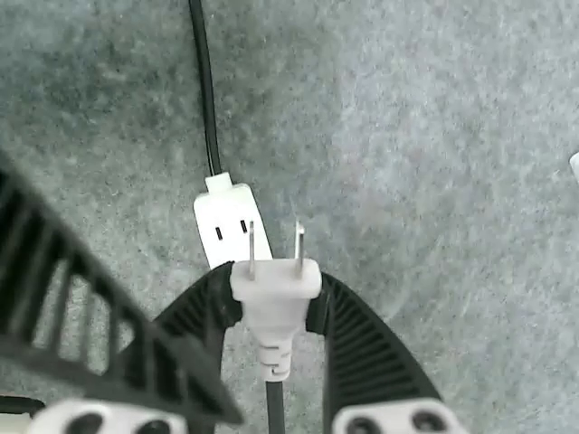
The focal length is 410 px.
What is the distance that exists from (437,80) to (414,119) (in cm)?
2.3

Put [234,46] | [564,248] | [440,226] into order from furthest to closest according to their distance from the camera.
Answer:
[564,248] → [440,226] → [234,46]

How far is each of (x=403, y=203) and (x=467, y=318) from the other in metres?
0.09

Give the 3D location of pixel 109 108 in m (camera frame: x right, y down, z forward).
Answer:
(-0.086, -0.050, 0.187)

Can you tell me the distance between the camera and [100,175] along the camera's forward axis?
0.634ft

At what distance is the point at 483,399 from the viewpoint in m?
0.28

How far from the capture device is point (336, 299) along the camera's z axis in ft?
0.37

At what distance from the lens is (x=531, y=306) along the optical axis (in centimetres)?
26.5

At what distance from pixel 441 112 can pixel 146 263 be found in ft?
0.57

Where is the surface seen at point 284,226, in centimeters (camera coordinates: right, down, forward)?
(-0.8, 0.5, 21.7)

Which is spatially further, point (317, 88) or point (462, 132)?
point (462, 132)

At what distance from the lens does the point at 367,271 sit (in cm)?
23.4

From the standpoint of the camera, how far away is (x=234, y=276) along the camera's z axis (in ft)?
0.37

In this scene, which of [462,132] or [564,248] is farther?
[564,248]

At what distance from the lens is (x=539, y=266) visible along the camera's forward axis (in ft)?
0.85

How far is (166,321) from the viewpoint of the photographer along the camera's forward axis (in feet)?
0.33

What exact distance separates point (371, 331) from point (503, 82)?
18.4 cm

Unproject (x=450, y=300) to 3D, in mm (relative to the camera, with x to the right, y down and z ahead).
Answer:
(93, 51, 250)

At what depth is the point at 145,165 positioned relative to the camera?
196mm

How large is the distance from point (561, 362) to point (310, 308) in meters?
0.26

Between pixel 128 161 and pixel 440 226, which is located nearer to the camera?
pixel 128 161

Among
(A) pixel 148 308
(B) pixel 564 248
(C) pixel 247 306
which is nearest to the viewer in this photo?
(C) pixel 247 306

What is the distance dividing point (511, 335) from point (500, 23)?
0.623 feet
